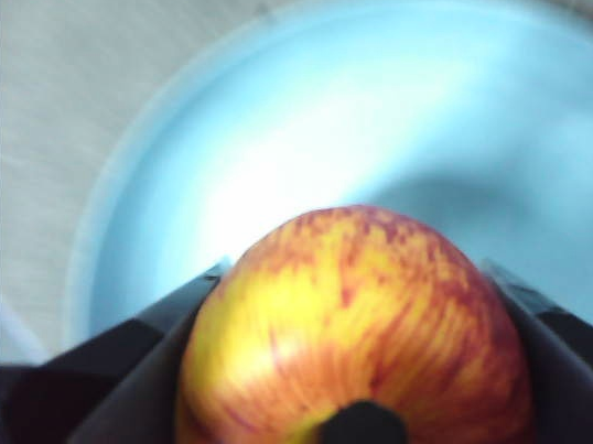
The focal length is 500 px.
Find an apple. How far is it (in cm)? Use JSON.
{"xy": [353, 306], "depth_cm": 7.9}
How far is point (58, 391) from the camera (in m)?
0.064
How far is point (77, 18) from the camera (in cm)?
19.0
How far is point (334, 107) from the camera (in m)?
0.170
